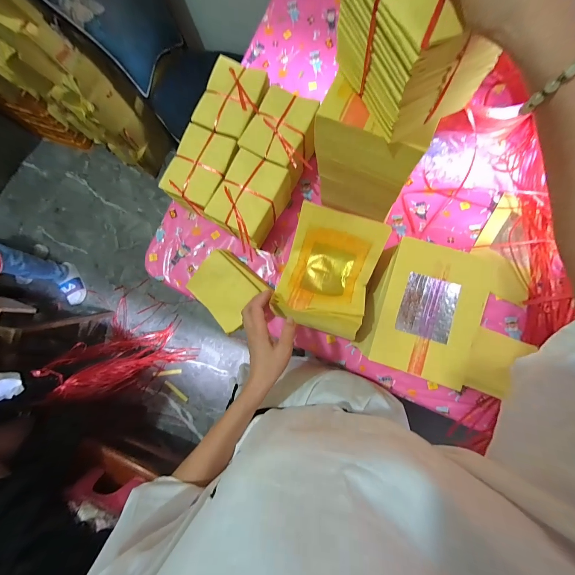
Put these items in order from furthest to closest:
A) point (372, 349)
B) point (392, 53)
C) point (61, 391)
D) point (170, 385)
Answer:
point (170, 385) → point (61, 391) → point (372, 349) → point (392, 53)

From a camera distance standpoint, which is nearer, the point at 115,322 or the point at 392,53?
the point at 392,53

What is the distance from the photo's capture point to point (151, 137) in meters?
1.318

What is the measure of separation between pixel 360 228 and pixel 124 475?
1136 mm

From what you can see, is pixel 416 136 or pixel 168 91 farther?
pixel 168 91

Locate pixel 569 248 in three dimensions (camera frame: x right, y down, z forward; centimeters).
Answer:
(24.7, -3.4, 23.5)

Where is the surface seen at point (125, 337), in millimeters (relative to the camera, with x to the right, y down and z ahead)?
(-839, 260, 1385)

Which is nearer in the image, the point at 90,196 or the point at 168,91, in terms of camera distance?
the point at 168,91

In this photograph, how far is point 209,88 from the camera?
57.9 centimetres

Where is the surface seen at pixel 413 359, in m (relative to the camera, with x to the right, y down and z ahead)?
(0.217, 0.124, 0.459)

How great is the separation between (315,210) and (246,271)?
215 millimetres

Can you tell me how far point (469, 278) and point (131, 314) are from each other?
59.82 inches

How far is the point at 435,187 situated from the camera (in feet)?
2.153

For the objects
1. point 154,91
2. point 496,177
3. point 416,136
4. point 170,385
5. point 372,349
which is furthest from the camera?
point 170,385

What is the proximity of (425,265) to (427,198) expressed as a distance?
0.900ft

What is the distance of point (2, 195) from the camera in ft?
4.982

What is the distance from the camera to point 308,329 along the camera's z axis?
63.6cm

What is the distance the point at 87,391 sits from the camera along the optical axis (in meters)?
0.990

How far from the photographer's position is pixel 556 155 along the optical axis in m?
0.218

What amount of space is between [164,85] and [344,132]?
3.621 ft

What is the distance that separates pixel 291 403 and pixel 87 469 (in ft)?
2.968

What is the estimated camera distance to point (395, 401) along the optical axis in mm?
503

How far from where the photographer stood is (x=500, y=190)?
25.03 inches
